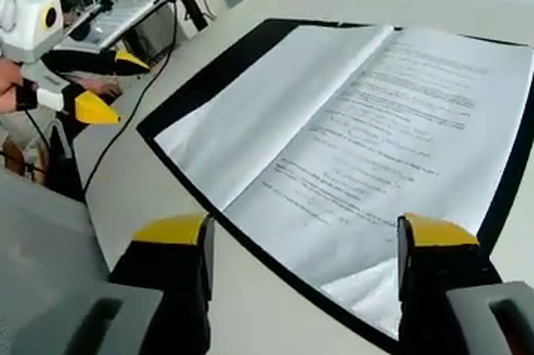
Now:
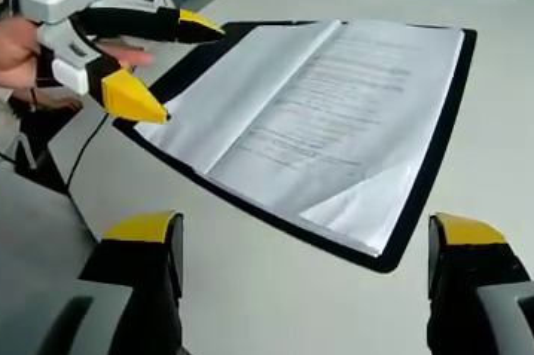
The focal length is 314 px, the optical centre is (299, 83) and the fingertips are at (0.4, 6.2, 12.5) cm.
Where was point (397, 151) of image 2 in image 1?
[452, 210]
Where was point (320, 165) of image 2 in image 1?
[356, 223]
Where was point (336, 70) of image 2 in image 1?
[386, 93]
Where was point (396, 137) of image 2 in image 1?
[452, 191]
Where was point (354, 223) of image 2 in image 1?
[388, 305]
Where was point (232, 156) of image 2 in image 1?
[254, 195]
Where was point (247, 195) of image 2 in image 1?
[268, 248]
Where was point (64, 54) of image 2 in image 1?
[43, 83]
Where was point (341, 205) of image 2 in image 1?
[375, 280]
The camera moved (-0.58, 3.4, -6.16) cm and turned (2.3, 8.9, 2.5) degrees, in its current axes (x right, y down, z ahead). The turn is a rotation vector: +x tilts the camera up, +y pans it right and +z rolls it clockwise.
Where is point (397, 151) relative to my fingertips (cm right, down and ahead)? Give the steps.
In image 1: (452, 210)
Lens distortion: too large to triangulate
Depth by eye ≈ 25.0 cm
Right of the camera ≈ 8.2 cm
Down from the camera ≈ 5.7 cm
Offset = (right, down, depth) − fingertips = (8.2, 5.7, 25.0) − (0.4, 6.2, 12.5) = (7.8, -0.5, 12.5) cm
Would closing now pinch that exact spot? no
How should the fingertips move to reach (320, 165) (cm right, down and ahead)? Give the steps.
In image 1: (356, 223)
Lens distortion: too large to triangulate
Depth by eye ≈ 26.5 cm
Right of the camera ≈ 1.8 cm
Down from the camera ≈ 7.1 cm
Offset = (right, down, depth) − fingertips = (1.8, 7.1, 26.5) − (0.4, 6.2, 12.5) = (1.4, 0.9, 14.0) cm
Would closing now pinch that exact spot? no
